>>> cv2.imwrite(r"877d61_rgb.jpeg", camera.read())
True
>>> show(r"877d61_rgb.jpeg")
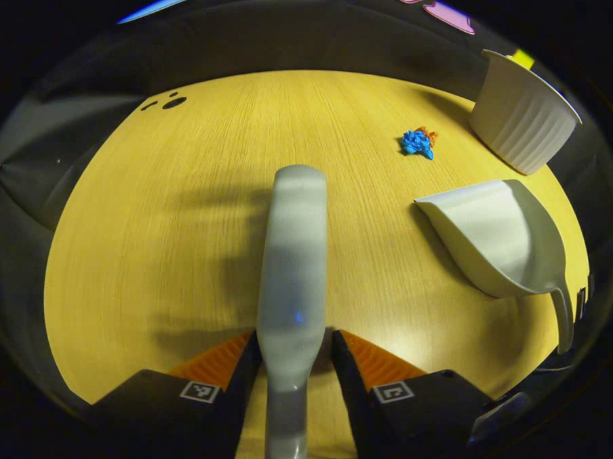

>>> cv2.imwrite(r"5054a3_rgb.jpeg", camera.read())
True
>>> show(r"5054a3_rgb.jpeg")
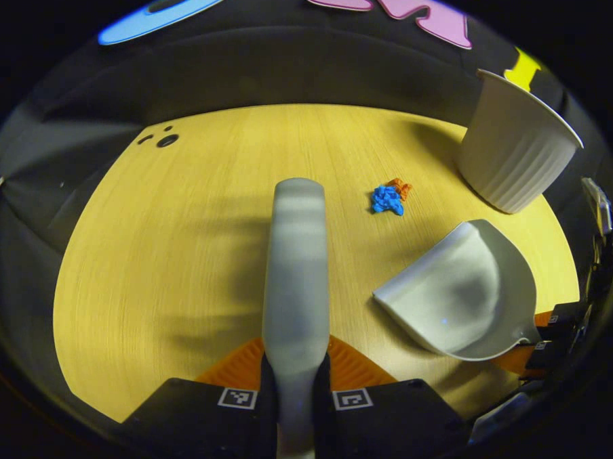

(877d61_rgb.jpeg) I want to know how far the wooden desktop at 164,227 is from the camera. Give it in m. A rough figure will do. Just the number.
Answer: 0.18
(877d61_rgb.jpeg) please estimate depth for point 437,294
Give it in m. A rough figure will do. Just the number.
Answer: 0.16
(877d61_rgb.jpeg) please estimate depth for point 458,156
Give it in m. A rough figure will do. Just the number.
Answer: 0.24
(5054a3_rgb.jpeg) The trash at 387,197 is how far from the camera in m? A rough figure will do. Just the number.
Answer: 0.25
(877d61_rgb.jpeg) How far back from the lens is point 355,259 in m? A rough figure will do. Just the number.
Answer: 0.17
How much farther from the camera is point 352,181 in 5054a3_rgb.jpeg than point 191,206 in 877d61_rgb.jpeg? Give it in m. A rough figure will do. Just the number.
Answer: 0.10
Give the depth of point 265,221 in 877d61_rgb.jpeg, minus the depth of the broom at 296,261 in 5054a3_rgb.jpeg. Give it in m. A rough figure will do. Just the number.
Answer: 0.06
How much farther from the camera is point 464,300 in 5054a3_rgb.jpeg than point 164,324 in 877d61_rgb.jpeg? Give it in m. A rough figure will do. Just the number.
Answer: 0.05
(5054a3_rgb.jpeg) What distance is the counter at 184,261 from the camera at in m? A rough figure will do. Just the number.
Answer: 0.21
